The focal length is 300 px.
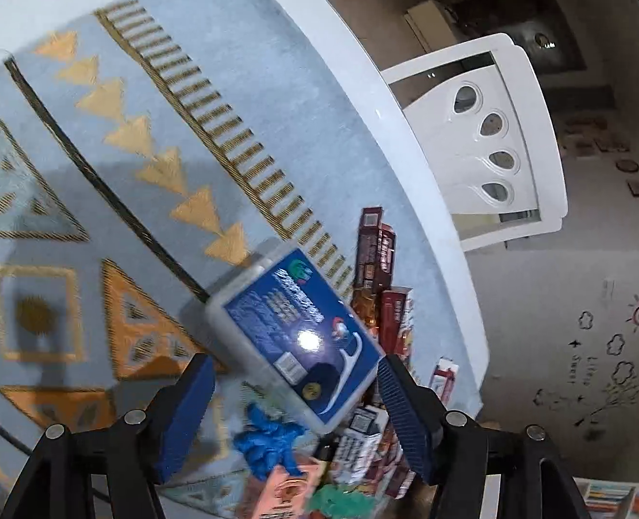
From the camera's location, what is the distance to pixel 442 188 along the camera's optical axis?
50.2 cm

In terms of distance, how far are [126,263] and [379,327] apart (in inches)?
6.27

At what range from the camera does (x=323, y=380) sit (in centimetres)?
12.8

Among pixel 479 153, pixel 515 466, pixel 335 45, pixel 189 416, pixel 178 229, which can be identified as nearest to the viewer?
pixel 515 466

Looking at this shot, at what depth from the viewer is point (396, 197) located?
9.98 inches

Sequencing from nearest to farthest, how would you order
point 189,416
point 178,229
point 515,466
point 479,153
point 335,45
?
1. point 515,466
2. point 189,416
3. point 178,229
4. point 335,45
5. point 479,153

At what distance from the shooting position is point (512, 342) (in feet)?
6.505

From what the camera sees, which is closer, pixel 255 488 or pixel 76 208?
pixel 76 208

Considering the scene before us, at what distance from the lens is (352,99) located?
8.85 inches

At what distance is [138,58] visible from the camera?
0.366ft

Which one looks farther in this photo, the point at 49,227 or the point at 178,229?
the point at 178,229

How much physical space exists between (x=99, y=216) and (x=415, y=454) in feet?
0.503

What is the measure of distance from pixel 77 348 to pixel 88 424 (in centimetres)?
3.9

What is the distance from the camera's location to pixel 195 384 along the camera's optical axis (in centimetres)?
8.6

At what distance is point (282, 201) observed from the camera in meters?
0.174

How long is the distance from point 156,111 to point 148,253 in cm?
7.4

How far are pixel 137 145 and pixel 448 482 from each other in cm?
17.3

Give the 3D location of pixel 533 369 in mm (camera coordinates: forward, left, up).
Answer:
(1956, -1886, -890)

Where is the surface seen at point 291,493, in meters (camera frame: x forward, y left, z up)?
(0.145, 0.015, -0.148)

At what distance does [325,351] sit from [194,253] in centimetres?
7.9

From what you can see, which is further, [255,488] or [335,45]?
[335,45]

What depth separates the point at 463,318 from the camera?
0.368 m

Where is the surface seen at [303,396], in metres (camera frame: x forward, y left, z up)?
(0.122, 0.006, -0.060)
